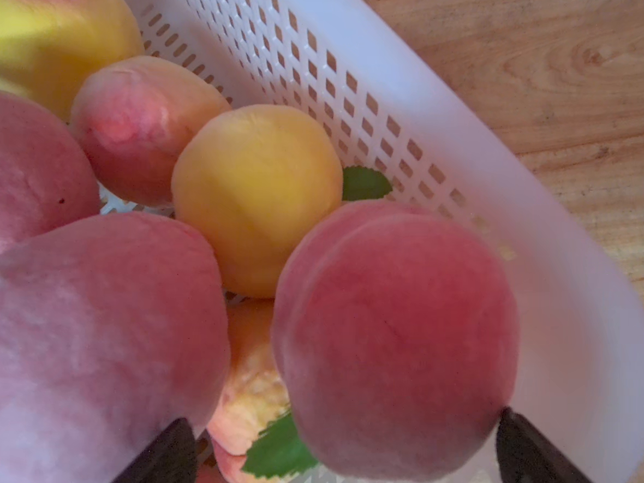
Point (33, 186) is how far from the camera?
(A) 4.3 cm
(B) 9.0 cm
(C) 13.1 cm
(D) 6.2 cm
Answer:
C
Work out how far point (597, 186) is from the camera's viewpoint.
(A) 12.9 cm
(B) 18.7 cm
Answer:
B
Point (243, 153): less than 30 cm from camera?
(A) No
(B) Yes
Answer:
B
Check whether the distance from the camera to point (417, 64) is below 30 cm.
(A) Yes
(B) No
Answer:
A
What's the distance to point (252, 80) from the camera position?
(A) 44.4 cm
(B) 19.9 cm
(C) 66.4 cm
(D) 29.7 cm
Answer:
B
